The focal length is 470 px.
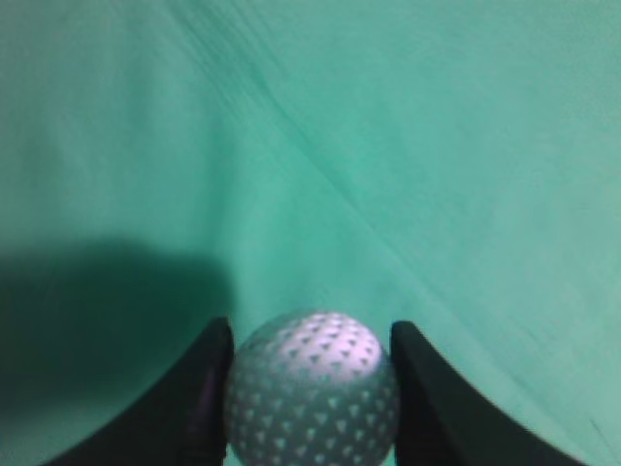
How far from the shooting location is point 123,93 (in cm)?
22.1

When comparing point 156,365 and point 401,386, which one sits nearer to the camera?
point 401,386

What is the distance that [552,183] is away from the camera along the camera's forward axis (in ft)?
0.696

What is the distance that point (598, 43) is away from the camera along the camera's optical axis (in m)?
0.216

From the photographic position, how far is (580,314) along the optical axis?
0.208 meters

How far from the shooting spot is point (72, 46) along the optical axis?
0.224 meters

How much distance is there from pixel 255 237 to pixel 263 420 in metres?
0.127

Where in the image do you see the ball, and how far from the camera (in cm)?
[312, 387], 9.4 cm

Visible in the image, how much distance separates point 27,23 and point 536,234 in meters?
0.253

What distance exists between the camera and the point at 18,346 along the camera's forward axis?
21.3 cm

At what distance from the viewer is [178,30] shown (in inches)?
8.76

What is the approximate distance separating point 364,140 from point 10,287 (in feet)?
0.565

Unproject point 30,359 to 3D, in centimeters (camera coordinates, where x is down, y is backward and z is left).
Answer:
(6.4, -21.3, 12.5)

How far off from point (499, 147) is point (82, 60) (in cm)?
19.5

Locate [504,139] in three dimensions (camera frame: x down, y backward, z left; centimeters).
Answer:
(-3.4, -21.4, -8.6)

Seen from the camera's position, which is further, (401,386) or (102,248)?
(102,248)

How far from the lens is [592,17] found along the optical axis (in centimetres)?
21.7
